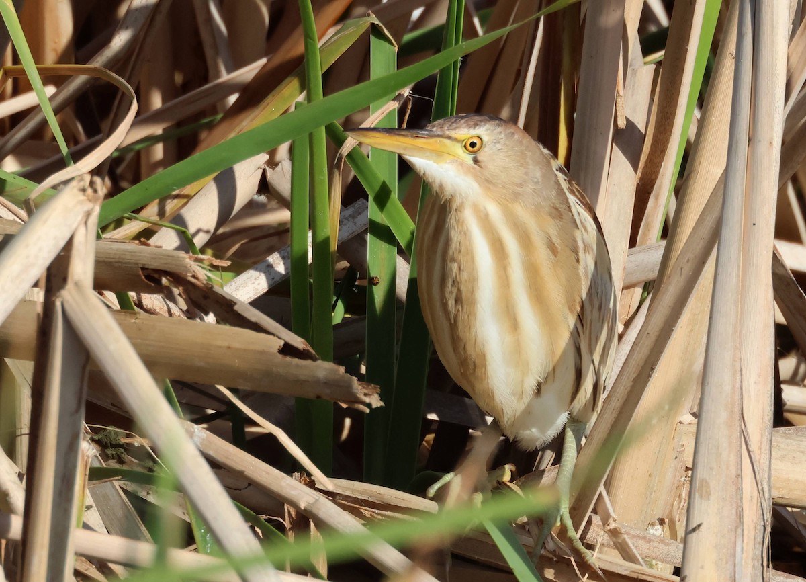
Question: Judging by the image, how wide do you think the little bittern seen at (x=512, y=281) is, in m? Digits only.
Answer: 0.102

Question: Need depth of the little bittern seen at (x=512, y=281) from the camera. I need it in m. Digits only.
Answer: 0.679

